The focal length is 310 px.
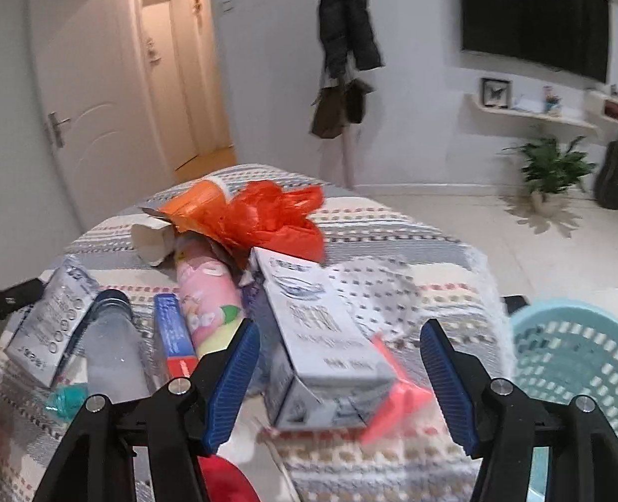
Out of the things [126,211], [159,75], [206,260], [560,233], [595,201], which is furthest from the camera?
[159,75]

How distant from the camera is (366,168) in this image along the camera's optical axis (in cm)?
180.9

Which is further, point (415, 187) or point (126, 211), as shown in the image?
point (415, 187)

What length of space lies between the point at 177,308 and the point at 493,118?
1.90 meters

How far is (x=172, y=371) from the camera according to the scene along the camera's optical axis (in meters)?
0.15

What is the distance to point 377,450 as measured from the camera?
15.3 cm

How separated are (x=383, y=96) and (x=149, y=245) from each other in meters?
1.60

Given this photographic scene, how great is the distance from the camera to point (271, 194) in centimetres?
25.5

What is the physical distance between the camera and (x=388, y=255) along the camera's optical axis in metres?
0.29

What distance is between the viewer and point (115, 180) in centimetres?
173.8

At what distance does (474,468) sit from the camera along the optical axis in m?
0.13

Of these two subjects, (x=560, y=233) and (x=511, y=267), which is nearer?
(x=511, y=267)

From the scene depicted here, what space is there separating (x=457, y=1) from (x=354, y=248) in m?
1.71

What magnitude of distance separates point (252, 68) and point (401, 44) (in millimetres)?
839

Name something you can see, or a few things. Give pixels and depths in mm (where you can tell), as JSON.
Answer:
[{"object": "teal basket", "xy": [594, 376]}, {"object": "white milk carton", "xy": [319, 341], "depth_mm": 137}]

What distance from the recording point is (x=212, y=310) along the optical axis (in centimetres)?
19.2

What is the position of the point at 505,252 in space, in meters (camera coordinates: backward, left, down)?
(-1.305, -0.971, 0.009)

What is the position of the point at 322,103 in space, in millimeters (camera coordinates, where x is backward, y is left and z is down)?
(-1318, -51, -684)
